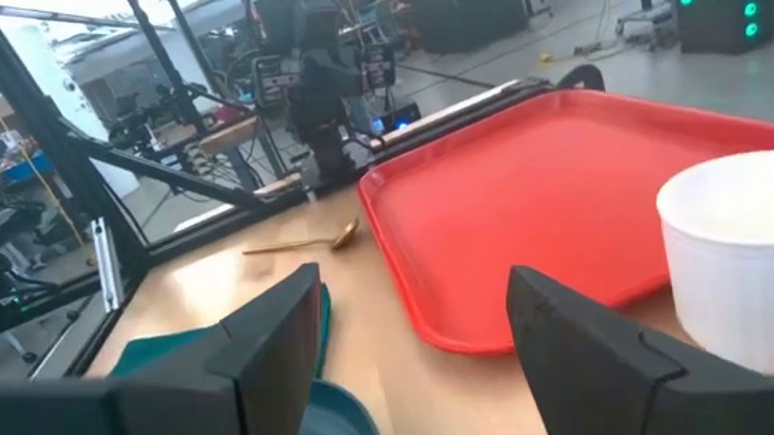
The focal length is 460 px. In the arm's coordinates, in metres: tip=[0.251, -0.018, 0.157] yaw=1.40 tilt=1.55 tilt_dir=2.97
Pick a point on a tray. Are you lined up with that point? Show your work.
Tray: at (546, 200)
Spot straight below the gripper: below the image
Offset right in the image ≈ 0.118 m
Offset up in the image ≈ 0.358 m
Image right, in the arm's axes = (cos(yaw), sin(yaw)) = (cos(1.40), sin(1.40)) = (0.170, 0.985)
Image up, in the arm's axes = (-sin(yaw), cos(yaw)) = (-0.985, 0.170)
Move = offset right × image right + offset up × image up = 0.118 × (0.170, 0.985) + 0.358 × (-0.985, 0.170) = (-0.333, 0.177) m
New position = tip + move = (0.251, -0.018) + (-0.333, 0.177) = (-0.082, 0.159) m
Distance to move = √((-0.333)² + 0.177²) = 0.377 m
Lined up (within 0.02 m)? 0.377 ≥ 0.02, so no
